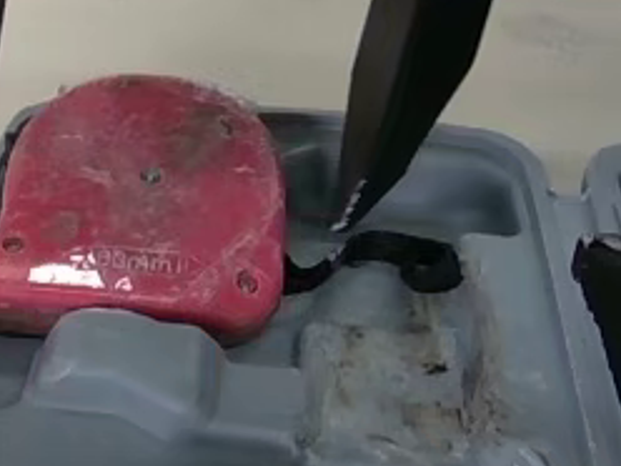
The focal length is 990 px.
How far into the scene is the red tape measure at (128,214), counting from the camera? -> 19.7 cm
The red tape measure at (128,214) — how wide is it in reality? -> 5.7 cm
